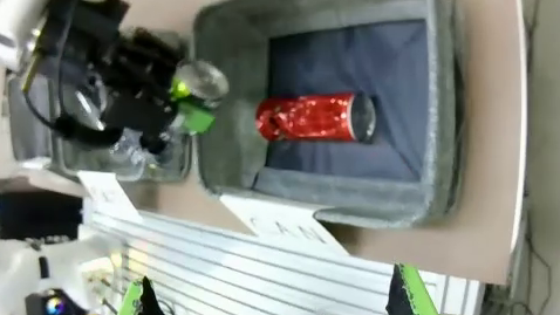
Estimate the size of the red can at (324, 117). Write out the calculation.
Physical size ≈ 13.3 cm
Opposite edges: (255, 117), (375, 117)
Apparent size = 375 - 255 = 120 px
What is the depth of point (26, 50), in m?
0.297
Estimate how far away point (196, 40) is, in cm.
47.2
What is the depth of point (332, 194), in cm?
46.6
